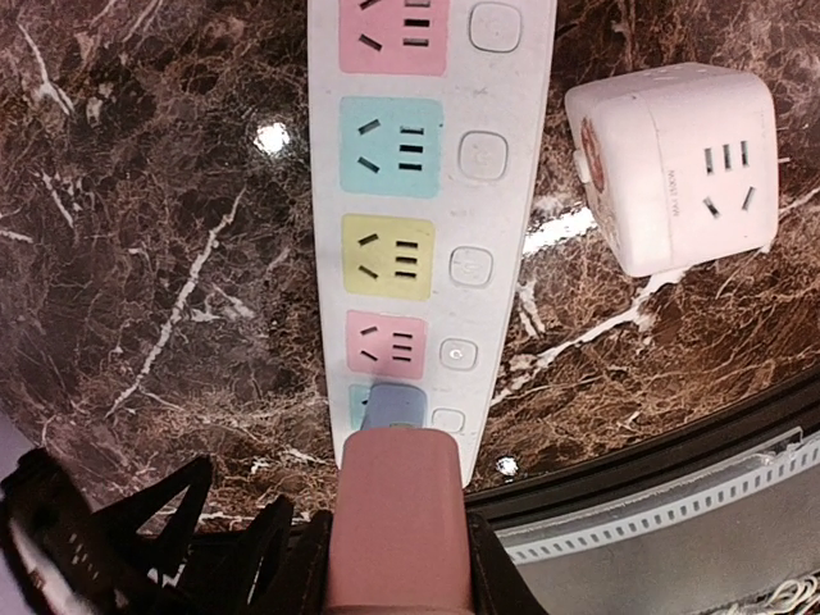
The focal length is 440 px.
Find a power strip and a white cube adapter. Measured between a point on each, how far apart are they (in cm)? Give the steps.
Power strip: at (428, 89), depth ≈ 12.4 cm
White cube adapter: at (675, 141), depth ≈ 9.6 cm
Offset in the image plane ≈ 6.9 cm
Depth offset = 12.4 - 9.6 = 2.8 cm
Distance = sqrt(offset in the image plane^2 + depth offset^2) = sqrt(6.9^2 + 2.8^2) = 7.4 cm
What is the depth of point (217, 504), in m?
0.374
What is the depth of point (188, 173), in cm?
18.7
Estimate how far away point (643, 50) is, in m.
0.128
